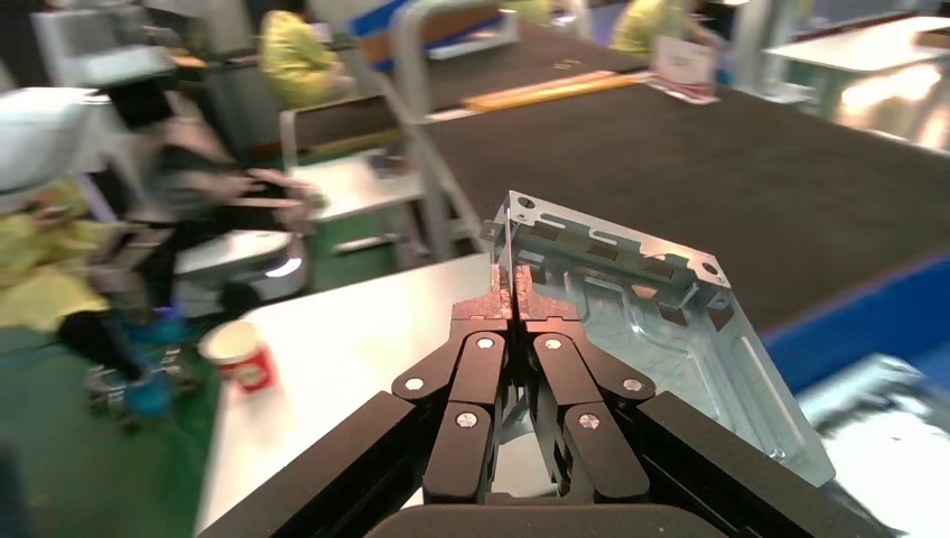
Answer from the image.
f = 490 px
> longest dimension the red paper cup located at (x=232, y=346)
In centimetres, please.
close to 12.5 centimetres
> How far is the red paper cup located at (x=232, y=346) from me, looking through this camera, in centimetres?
74.9 centimetres or so.
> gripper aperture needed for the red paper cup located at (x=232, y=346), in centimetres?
That'd be about 8.2 centimetres.
